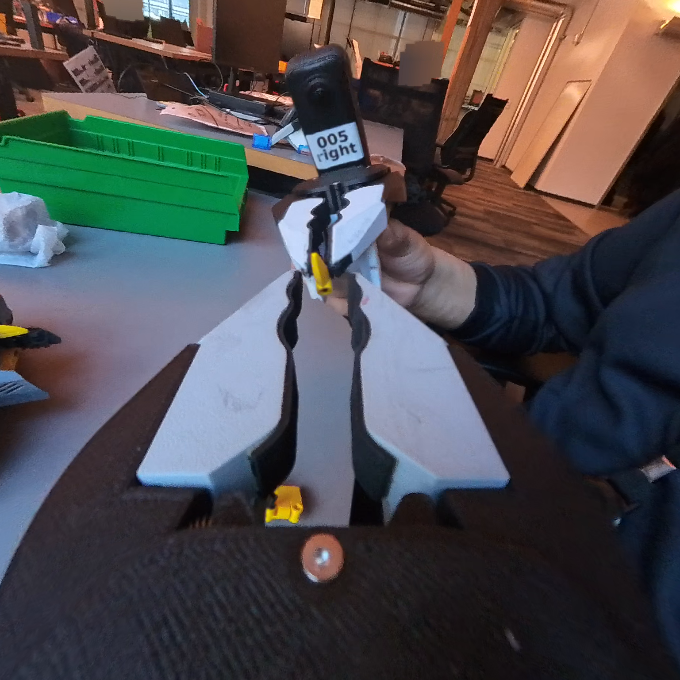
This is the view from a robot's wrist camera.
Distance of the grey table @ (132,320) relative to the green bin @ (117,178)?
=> 20.9 centimeters
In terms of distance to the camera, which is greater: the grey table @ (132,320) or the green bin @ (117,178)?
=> the green bin
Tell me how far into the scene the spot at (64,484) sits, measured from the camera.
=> 6.3 centimeters
